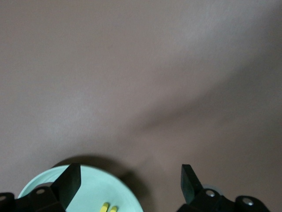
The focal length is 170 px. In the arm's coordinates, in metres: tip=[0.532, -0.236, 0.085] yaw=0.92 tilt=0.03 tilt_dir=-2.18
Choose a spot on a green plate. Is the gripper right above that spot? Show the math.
Green plate: pixel (92, 190)
Going straight down, the gripper lands at: (137, 143)
Gap right in the picture ≈ -0.070 m
Gap up in the picture ≈ -0.072 m
Picture right, in the arm's axes = (cos(yaw), sin(yaw)) = (cos(0.92), sin(0.92)) = (0.606, 0.796)
Picture up, in the arm's axes = (-sin(yaw), cos(yaw)) = (-0.796, 0.606)
Move = gap right * picture right + gap up * picture up = -0.070 * (0.606, 0.796) + (-0.072) * (-0.796, 0.606) = (0.015, -0.099) m
Target = tip + move = (0.532, -0.236) + (0.015, -0.099) = (0.547, -0.335) m
Distance to move = sqrt(0.015^2 + (-0.099)^2) = 0.100 m
Lined up (within 0.02 m)? 0.100 >= 0.02, so no
